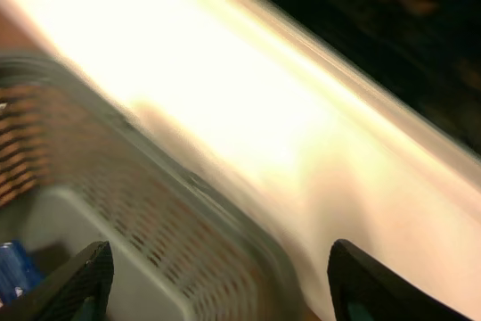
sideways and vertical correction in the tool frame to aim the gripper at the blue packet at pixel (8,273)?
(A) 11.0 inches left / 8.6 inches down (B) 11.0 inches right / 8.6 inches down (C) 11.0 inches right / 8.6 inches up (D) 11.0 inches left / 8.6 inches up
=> A
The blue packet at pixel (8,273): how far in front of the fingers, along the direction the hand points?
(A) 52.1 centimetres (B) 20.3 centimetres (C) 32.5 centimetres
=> B
